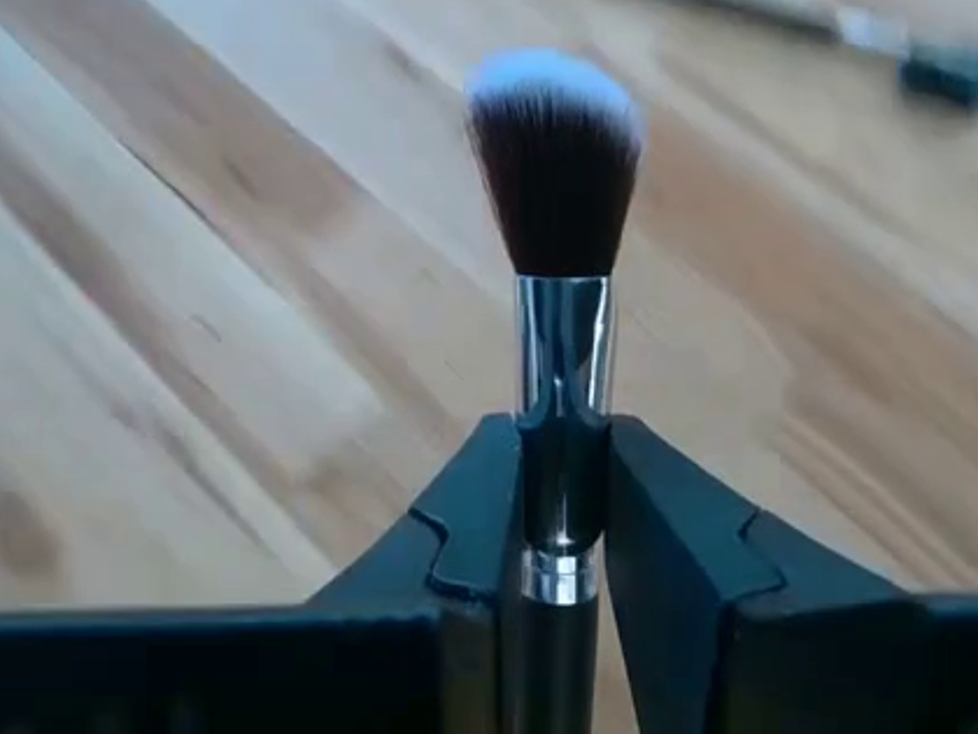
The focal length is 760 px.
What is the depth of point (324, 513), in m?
0.22
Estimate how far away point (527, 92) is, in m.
0.08
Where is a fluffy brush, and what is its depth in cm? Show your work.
Location: (555, 222)
Opposite edges: (478, 163), (639, 163)
Size in pixels = 639 − 478 = 161 px
Real size ≈ 1.9 cm
Distance from the camera = focal length × real size / size in pixels = 760 × 1.9 / 161 = 9.0 cm
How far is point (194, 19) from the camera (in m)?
0.27
